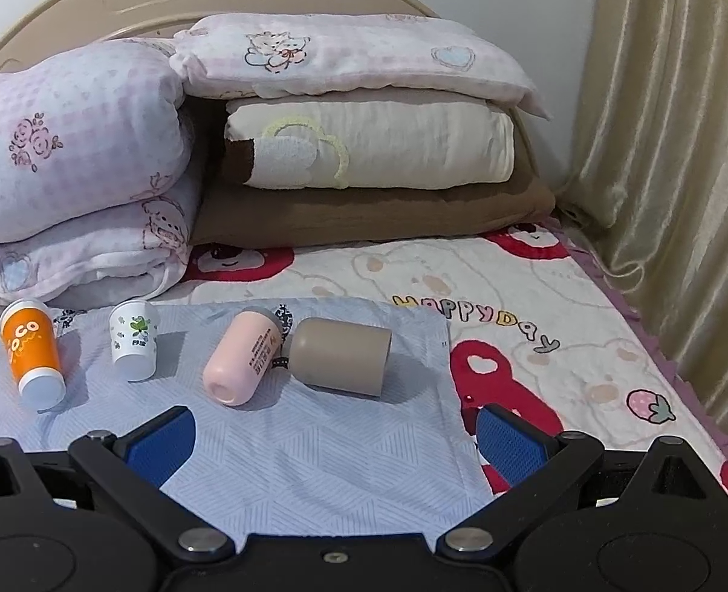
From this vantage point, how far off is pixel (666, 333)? Looks like 842 mm.
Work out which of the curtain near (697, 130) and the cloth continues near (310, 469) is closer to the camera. Closer: the cloth continues
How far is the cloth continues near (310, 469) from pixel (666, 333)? Straight line: 852 mm.
